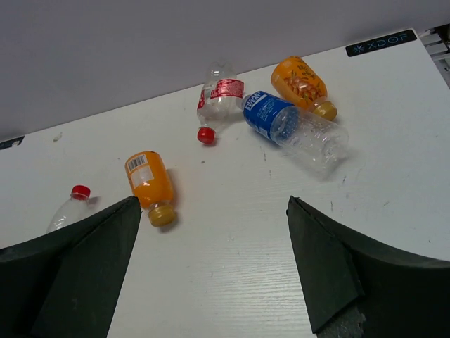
- How far should the jaws open to grab the blue-labelled bottle at (308, 136)? Report lengths in cm. Answer in JSON.
- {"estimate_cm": 6}
- How long is the blue-labelled bottle at (308, 136) physically? Report lengths in cm. Answer in JSON.
- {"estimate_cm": 18}
- How far is the stubby orange bottle at (149, 179) from the blue-labelled bottle at (308, 136)? Report lengths in cm. Answer in JSON.
- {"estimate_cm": 25}
